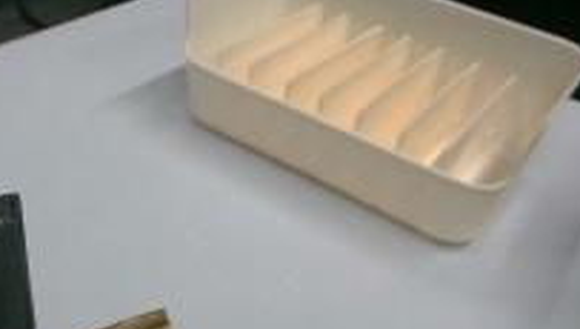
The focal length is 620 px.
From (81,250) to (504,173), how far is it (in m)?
0.27

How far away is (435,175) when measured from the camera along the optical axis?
0.34 meters

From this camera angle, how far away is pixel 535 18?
33.54 inches

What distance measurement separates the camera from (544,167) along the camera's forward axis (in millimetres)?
458

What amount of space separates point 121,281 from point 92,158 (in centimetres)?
11.0

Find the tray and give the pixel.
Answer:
(381, 90)

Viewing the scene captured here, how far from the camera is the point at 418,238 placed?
370 mm

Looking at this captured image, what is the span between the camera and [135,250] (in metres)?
0.33

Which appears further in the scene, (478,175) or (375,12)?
(375,12)

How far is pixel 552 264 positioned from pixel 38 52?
0.40 metres

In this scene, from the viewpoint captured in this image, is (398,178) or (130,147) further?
(130,147)

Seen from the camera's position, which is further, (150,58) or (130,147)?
(150,58)

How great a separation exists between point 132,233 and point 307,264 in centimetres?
9.7

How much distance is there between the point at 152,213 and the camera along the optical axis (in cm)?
35.4

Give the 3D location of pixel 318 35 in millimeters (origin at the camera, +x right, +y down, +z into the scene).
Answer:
(19, -90, 444)

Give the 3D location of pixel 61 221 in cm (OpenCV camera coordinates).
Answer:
(-12.6, 3.2, 33.6)

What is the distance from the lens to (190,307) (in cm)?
30.1

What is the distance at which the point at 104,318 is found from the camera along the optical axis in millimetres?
286
